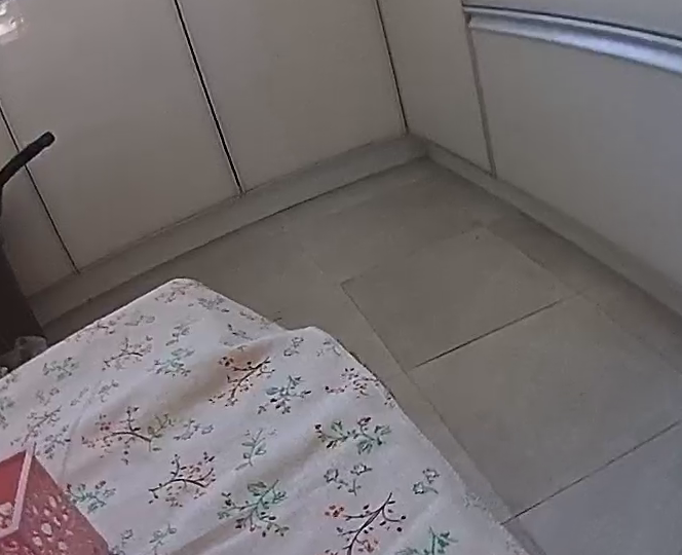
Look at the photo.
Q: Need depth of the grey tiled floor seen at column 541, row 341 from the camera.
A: 845 mm
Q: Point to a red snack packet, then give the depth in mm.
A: Not visible
